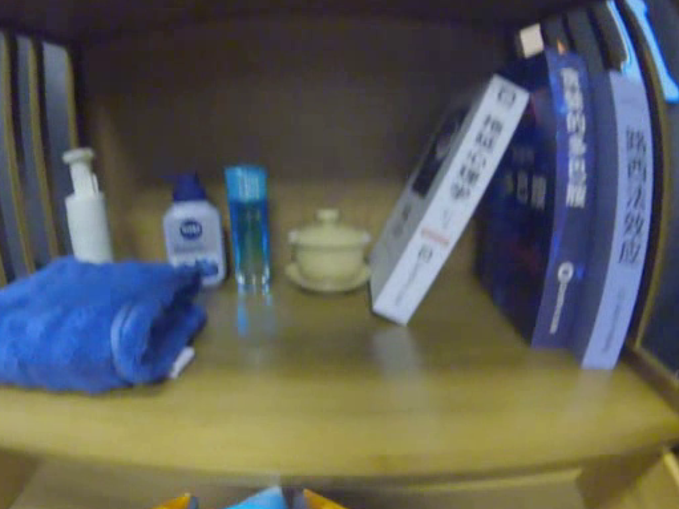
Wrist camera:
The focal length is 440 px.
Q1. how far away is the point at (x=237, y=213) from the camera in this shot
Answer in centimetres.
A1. 41.2 centimetres.

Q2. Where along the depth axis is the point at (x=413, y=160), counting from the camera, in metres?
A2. 0.496 metres.

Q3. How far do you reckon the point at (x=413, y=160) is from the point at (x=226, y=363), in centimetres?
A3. 34.3 centimetres.

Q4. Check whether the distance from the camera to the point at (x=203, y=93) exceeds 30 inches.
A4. No.

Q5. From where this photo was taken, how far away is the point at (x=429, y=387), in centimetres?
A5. 26.8 centimetres.

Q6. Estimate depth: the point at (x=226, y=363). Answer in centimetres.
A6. 28.8 centimetres.

